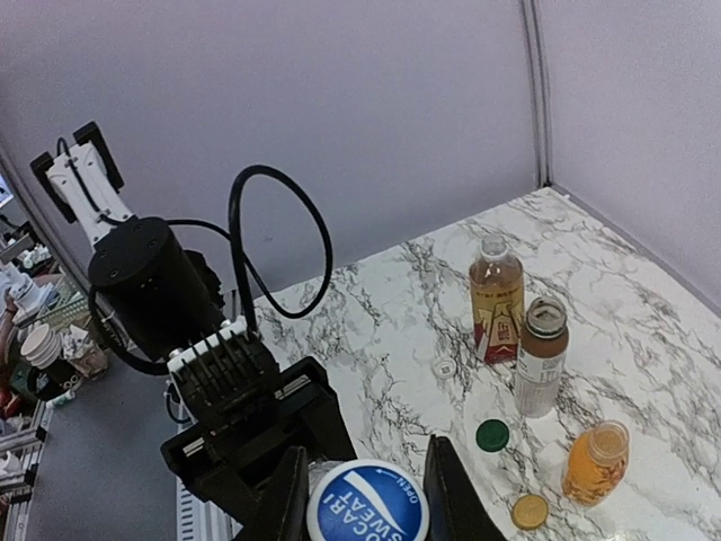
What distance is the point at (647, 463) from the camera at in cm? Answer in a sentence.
Its depth is about 31.1 cm.
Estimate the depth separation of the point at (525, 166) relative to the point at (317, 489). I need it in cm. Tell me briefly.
About 73.5 cm.
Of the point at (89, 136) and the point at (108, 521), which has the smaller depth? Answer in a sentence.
The closer one is the point at (89, 136).
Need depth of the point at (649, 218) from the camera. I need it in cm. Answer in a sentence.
It's roughly 54.1 cm from the lens.
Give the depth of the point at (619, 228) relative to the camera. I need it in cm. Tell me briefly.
About 62.1 cm.
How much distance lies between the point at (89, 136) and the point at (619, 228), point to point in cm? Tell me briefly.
Looks like 85.2 cm.
